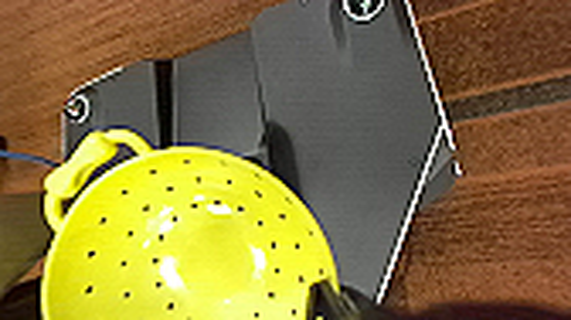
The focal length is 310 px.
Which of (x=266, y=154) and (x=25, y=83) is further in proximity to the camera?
(x=25, y=83)

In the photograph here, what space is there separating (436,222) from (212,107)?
490mm

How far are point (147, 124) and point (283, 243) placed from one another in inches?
18.40

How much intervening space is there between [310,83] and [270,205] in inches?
12.49

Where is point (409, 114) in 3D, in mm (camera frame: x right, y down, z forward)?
(151, -56, 373)

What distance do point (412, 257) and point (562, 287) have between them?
253 millimetres

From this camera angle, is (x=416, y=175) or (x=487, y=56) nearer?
(x=416, y=175)

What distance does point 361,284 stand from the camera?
1.168 ft

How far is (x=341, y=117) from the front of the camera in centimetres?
40.4

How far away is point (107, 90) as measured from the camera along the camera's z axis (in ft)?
1.877

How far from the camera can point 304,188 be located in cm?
40.3

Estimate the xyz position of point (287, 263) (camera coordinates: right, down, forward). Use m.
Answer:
(0.001, 0.047, 0.140)

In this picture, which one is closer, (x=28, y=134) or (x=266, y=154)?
(x=266, y=154)

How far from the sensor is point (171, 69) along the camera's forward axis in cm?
57.2

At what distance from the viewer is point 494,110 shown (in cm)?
59.3

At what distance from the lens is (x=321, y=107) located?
41.6 cm

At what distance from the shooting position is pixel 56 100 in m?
0.982
